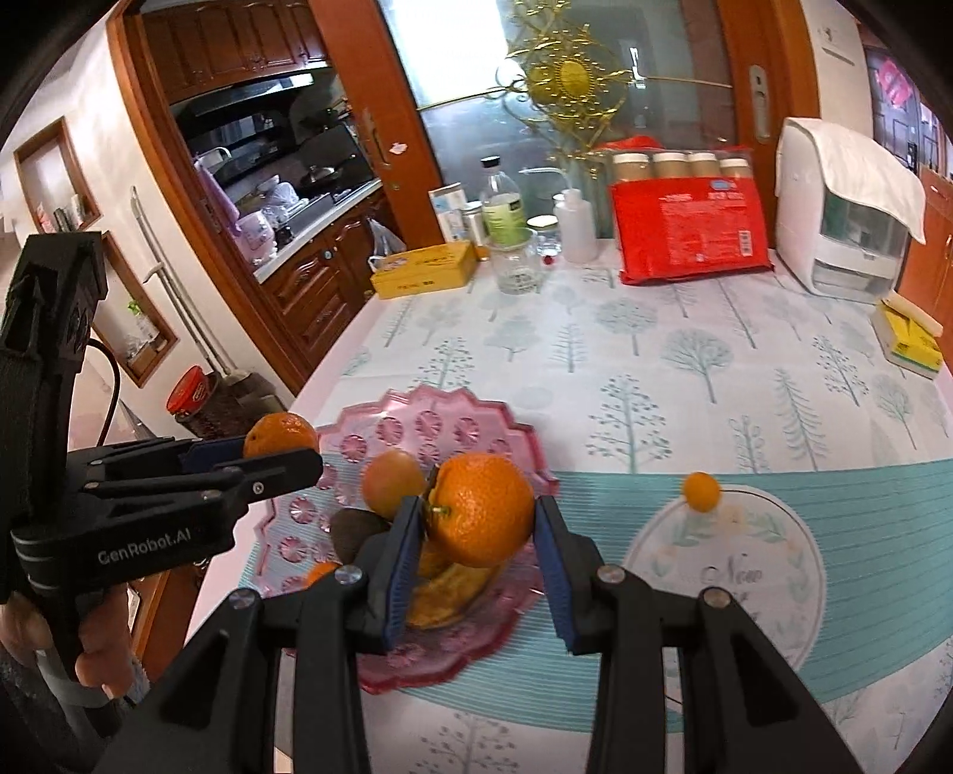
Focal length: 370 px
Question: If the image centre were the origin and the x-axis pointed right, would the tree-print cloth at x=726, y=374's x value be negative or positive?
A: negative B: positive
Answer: B

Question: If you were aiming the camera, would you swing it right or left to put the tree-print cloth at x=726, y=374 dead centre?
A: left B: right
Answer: B

